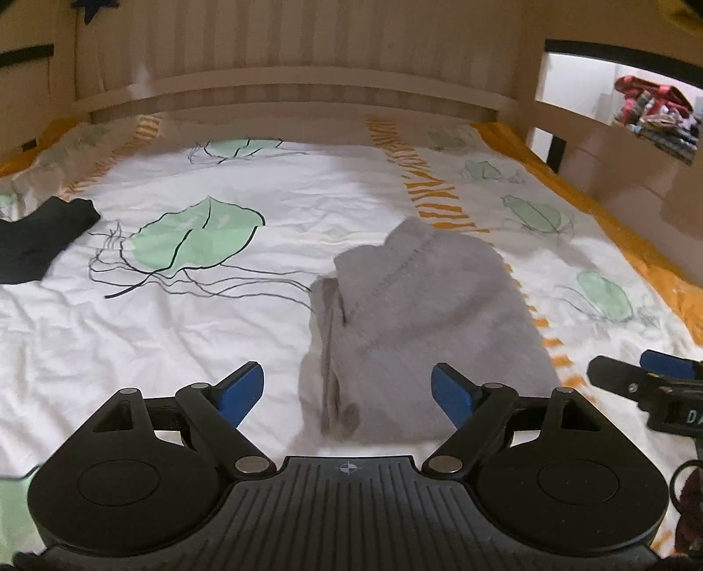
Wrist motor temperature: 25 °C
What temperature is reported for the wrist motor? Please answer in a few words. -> 25 °C
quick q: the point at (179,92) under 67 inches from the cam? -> yes
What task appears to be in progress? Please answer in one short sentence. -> The gripper appears to be folding or handling laundry.
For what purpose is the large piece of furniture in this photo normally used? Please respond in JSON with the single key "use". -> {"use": "sleeping or resting"}
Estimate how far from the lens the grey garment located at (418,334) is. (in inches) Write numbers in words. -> ten inches
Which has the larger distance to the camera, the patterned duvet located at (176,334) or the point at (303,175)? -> the point at (303,175)
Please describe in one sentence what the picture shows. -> A black gripper with blue finger pads faces a folded grey cloth item lying on a bed with a white, leaf-patterned cover, with a dark cloth item to the left.
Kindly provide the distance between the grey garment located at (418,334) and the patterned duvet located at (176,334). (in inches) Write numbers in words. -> nine inches
